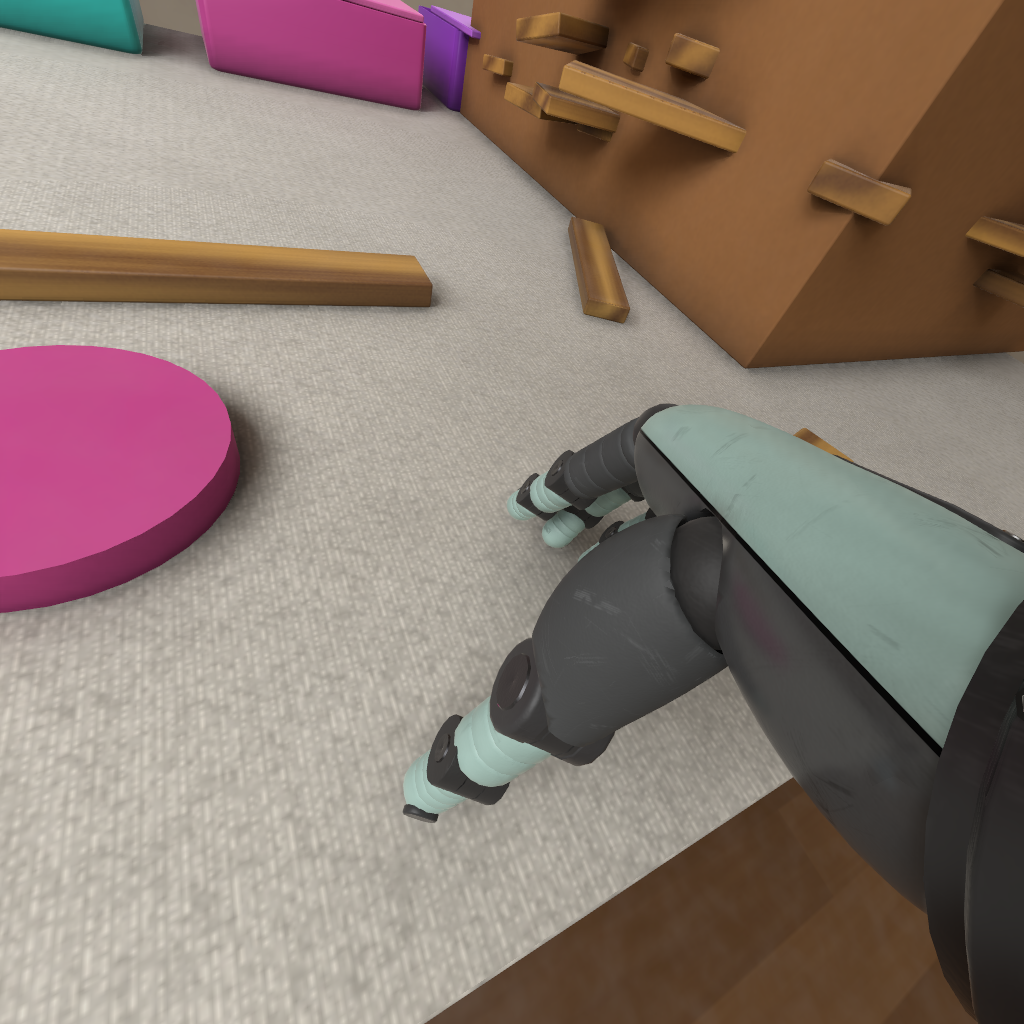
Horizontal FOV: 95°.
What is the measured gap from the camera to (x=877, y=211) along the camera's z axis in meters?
0.306

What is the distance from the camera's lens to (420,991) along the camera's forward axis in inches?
4.75

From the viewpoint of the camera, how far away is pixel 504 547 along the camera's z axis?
0.219 meters

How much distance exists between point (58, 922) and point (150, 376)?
19.3 cm

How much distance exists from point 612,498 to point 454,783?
114 millimetres

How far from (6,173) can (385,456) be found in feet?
1.201

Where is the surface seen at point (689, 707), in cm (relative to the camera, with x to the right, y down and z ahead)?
(7.2, 7.9, 18.9)

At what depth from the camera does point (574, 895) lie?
141 millimetres

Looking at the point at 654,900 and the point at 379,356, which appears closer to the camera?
the point at 379,356

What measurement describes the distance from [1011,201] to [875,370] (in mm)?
149

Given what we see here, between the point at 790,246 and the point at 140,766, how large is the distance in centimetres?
47.4

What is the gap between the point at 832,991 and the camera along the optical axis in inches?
28.63

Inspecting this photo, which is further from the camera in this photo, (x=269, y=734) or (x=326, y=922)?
(x=269, y=734)

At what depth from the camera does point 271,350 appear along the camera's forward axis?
10.67 inches

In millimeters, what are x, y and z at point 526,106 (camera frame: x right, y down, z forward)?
(16, -441, 508)

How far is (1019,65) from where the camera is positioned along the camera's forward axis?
277 millimetres

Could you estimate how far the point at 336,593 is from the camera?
0.606ft

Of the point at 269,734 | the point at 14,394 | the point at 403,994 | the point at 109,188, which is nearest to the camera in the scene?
the point at 403,994

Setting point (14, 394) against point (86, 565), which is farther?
point (14, 394)

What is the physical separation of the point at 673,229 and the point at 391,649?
463 mm

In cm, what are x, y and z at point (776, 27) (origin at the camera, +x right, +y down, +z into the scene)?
(19.0, -34.9, 33.6)

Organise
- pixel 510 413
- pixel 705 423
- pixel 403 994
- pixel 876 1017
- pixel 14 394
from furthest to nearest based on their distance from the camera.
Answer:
pixel 876 1017 > pixel 510 413 > pixel 14 394 > pixel 403 994 > pixel 705 423

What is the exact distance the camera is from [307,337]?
28.7 centimetres
